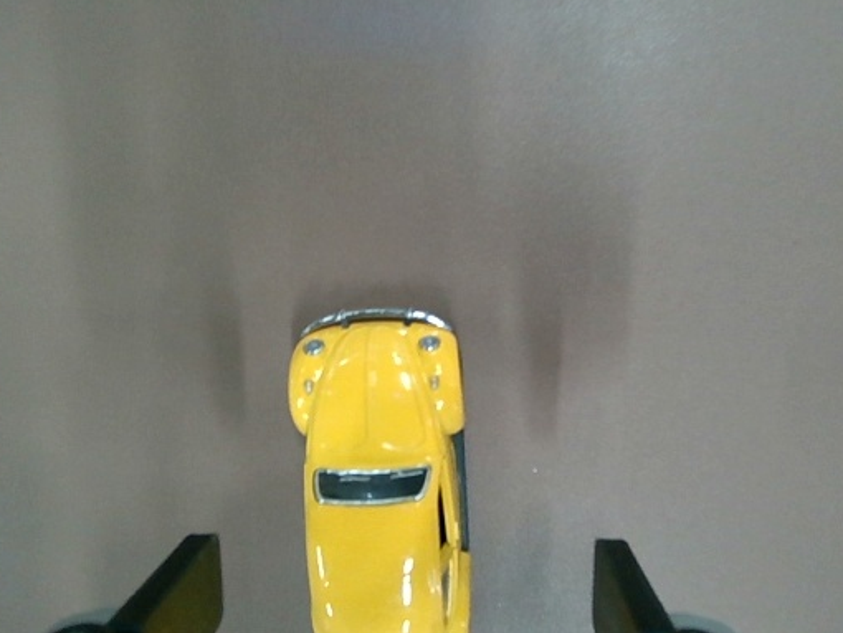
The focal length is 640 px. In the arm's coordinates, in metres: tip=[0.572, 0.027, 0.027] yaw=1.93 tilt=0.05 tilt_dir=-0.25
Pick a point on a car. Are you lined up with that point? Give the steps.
Car: pixel (382, 501)
Where the gripper would land: (413, 552)
Gap right in the picture ≈ -0.006 m
Gap up in the picture ≈ 0.018 m
Picture right, in the arm's axes = (cos(yaw), sin(yaw)) = (cos(1.93), sin(1.93)) = (-0.352, 0.936)
Picture up, in the arm's axes = (-sin(yaw), cos(yaw)) = (-0.936, -0.352)
Move = gap right · picture right + gap up · picture up = -0.006 · (-0.352, 0.936) + 0.018 · (-0.936, -0.352) = (-0.015, -0.012) m
Target = tip + move = (0.572, 0.027) + (-0.015, -0.012) = (0.557, 0.015) m
Length of the move = √((-0.015)² + (-0.012)²) = 0.019 m
Lined up (within 0.02 m)? 0.019 < 0.02, so yes
